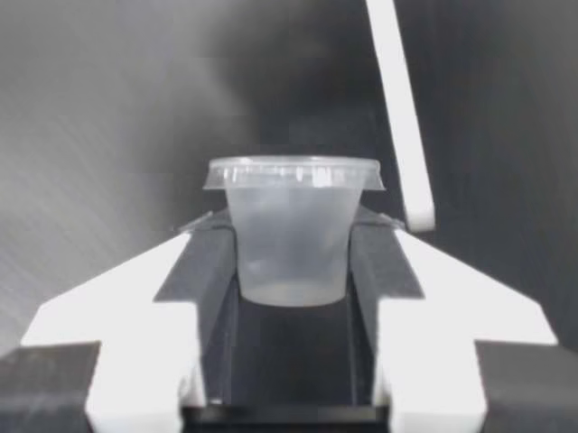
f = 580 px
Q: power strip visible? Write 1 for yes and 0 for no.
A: 0
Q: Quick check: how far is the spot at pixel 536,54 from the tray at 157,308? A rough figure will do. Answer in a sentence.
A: I'd need a view that shows the tray, and this one doesn't.
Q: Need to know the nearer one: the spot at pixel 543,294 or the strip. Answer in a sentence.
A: Of the two, the spot at pixel 543,294 and the strip, the one nearest the camera is the spot at pixel 543,294.
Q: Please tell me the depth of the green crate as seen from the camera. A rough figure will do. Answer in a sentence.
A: No green crate in view, so I can't say.
